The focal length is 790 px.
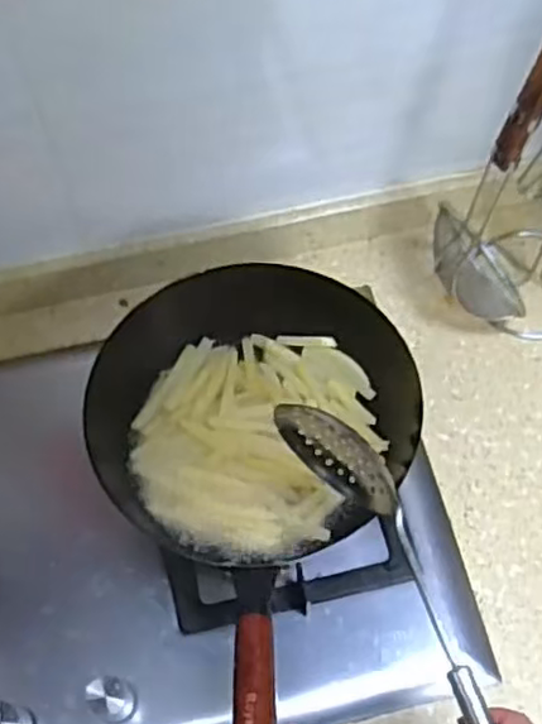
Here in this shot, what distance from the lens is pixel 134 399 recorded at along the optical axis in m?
0.713

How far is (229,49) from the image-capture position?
745 mm

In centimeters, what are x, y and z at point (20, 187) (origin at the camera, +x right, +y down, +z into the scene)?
(-22.5, -14.6, 78.0)

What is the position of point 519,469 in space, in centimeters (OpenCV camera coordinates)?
(24.5, 10.9, 76.8)

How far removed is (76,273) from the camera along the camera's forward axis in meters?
0.853

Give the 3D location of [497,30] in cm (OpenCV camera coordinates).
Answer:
(19.7, -27.2, 76.3)

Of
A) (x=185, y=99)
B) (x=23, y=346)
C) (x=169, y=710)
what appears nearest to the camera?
(x=169, y=710)

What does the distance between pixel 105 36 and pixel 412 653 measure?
1.849ft

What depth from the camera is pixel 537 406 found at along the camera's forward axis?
0.808m

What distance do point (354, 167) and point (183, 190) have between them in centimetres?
17.4

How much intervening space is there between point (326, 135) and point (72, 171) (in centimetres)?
24.2

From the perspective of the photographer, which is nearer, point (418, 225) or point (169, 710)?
point (169, 710)

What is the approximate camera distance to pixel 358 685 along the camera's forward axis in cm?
65.6

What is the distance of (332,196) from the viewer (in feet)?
2.909

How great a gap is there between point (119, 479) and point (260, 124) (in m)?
0.359

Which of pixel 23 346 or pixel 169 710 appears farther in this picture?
pixel 23 346

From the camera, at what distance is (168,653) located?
2.240 ft

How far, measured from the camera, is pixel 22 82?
0.701m

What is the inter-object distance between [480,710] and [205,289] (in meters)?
0.437

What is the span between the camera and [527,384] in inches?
32.33

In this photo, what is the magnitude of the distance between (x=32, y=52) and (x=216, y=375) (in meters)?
0.281

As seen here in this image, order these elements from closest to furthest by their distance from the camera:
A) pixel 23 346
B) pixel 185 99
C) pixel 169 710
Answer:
1. pixel 169 710
2. pixel 185 99
3. pixel 23 346
